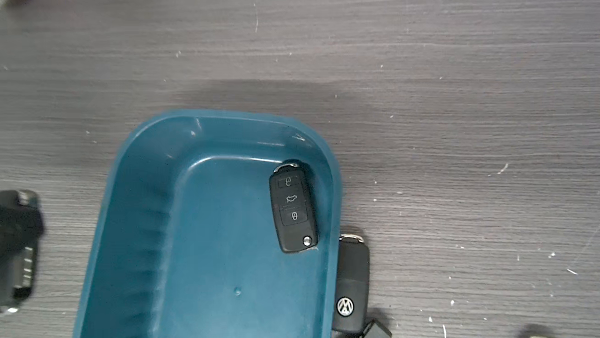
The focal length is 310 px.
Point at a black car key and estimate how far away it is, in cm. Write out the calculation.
Location: (288, 183)
Opposite edges: (283, 164), (301, 250)
Size in the image = √((301 − 283)² + (250 − 164)²) = 88 px
True size ≈ 6.7 cm
Depth = focal length × true size / size in the image = 310 × 6.7 / 88 = 23.6 cm
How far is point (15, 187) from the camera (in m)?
0.30
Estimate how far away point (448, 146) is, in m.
0.27
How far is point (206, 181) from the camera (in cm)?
27.4
